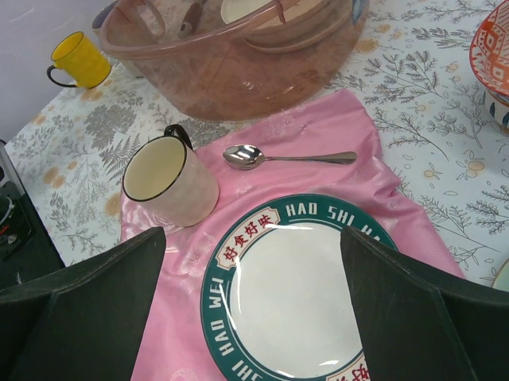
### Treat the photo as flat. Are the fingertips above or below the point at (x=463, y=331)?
Above

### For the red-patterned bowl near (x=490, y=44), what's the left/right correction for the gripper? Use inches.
Right: 8.0 in

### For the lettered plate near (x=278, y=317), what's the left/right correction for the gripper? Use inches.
Right: 1.0 in

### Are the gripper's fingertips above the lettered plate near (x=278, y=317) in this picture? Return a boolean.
True

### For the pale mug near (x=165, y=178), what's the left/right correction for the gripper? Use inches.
Left: 4.1 in

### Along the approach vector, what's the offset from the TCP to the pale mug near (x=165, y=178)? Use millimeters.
167 mm

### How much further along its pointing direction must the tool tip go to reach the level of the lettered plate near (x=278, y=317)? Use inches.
0.8 in

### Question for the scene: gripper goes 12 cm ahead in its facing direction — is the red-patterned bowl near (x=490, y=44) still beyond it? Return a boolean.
True

